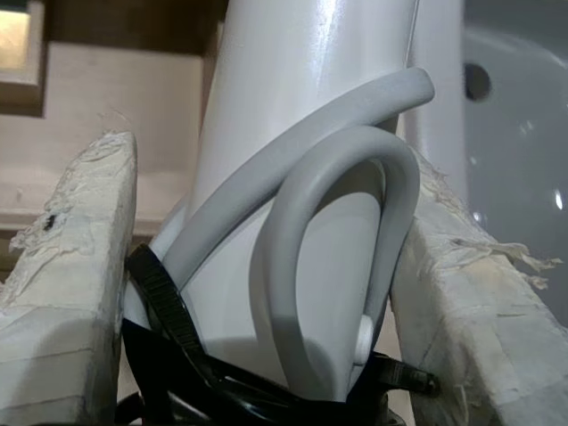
### Looking at this photo, what's the depth of the point at <72, 131>, in centimetres? No need to be exact.
75 cm

### Tell me the distance between the camera and the point at <85, 68>. Use centimetres. No need to be exact.
76 cm

### Camera distance of the point at <134, 20>, in centimetres? No need to be exact.
79 cm

### please estimate depth for the point at <65, 30>
Use centimetres. No need to be exact.
76 cm

### What's the distance to the point at <93, 79> from the camera position, in centimetres? No need to be exact.
76 cm

### How far does the point at <65, 30> sit from the point at <69, 72>, in centimetres? No need to be exact.
6 cm

### Please estimate how far the point at <72, 131> lies from the point at <47, 176>. Use centimetres. No need to be exact.
7 cm

